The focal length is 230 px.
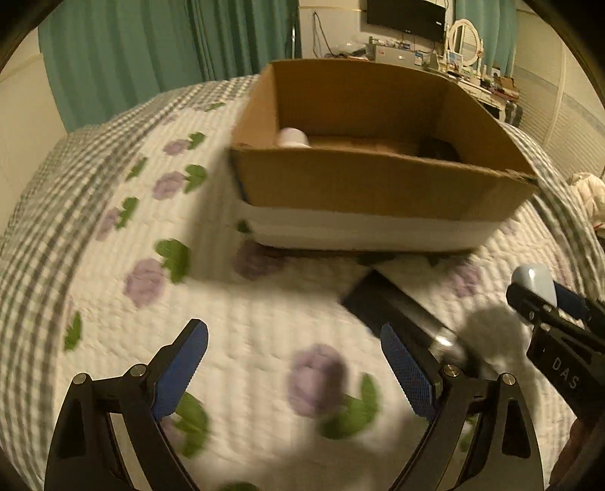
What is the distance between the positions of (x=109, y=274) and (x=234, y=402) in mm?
153

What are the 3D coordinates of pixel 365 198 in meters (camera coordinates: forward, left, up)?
(0.120, -0.039, 0.033)

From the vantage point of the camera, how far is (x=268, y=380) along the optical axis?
0.427 ft

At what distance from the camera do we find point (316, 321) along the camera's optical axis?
6.22 inches

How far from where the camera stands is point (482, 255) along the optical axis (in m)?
0.174

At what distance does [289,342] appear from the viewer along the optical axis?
14.7cm

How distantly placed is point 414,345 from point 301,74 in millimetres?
268

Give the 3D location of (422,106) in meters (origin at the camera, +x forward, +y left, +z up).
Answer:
(0.211, -0.162, 0.191)

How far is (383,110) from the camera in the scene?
0.230 m

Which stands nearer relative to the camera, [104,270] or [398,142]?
[104,270]

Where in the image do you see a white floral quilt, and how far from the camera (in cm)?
(212,302), 15.9 cm

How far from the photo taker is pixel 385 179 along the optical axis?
10.6cm

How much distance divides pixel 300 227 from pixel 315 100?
0.185 m

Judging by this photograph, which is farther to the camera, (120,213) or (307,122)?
(307,122)

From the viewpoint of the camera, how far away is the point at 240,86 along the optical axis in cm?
40.5

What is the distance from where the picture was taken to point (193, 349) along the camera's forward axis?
90 millimetres

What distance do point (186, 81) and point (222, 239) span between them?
1.971 m

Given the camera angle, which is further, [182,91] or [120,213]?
[182,91]
